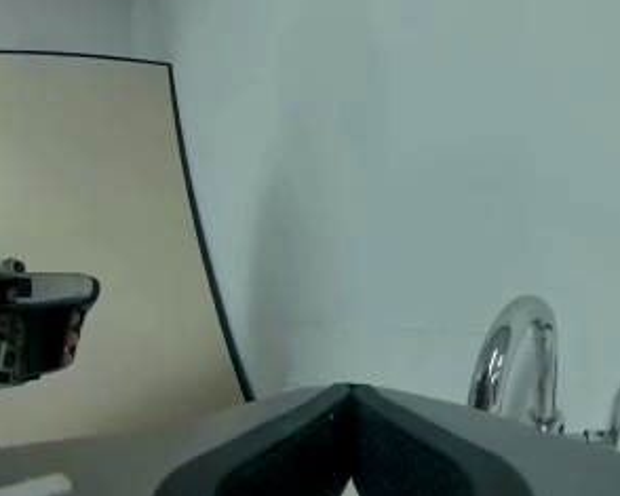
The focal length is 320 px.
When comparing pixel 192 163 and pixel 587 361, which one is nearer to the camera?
pixel 587 361

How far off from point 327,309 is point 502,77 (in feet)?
1.531

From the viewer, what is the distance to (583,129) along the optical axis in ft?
0.809

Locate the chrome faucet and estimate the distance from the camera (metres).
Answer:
(521, 359), 0.333 metres

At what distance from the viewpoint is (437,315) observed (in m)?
0.418

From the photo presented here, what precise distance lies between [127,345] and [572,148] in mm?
939

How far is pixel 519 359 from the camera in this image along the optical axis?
0.335m

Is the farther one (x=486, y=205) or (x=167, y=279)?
(x=167, y=279)

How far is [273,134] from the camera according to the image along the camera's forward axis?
63.4 centimetres

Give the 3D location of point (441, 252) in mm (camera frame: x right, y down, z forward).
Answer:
(174, 7, 400)

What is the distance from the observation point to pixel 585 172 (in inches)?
9.98

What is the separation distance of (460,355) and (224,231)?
0.648m

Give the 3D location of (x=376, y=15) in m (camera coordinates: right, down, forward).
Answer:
(0.092, -0.354, 0.409)

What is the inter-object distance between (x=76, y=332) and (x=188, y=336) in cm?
55.4

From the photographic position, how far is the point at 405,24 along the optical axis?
377 mm

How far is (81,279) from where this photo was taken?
0.965ft

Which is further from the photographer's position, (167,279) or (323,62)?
(167,279)

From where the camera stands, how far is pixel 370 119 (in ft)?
1.483
